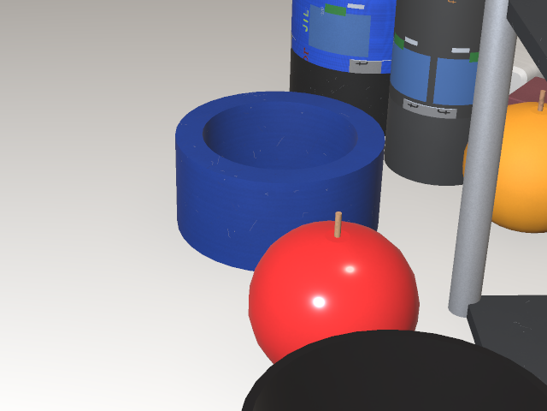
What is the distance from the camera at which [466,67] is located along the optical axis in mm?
565

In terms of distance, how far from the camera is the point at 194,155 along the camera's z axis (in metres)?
0.518

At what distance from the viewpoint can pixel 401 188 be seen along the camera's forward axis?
1.953 ft

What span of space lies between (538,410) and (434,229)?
0.835ft

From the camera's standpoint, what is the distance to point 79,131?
2.123 feet

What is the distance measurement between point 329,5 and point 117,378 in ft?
0.867

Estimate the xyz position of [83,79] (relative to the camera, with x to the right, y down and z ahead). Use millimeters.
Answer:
(-123, -81, 714)

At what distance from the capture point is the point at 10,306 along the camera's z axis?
0.492m

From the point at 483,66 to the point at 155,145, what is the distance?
24.8 centimetres

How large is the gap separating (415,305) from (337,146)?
157 mm

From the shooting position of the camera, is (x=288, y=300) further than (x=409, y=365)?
Yes

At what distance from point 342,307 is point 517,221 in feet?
0.519

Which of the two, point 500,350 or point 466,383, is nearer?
point 466,383

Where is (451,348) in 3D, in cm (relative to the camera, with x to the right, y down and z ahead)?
(5.3, 4.2, 32.6)

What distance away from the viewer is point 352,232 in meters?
0.432

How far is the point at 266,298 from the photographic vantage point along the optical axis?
424mm

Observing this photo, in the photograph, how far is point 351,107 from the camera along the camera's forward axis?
1.868 feet

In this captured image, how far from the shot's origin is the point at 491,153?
45.2cm

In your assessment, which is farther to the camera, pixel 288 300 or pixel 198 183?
pixel 198 183

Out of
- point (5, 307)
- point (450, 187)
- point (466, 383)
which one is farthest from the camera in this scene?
point (450, 187)

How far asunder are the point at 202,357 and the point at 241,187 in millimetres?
82

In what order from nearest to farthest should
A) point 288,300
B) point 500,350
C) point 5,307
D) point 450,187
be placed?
point 288,300 → point 500,350 → point 5,307 → point 450,187

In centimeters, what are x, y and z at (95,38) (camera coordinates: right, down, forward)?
(-12.5, -11.7, 77.7)
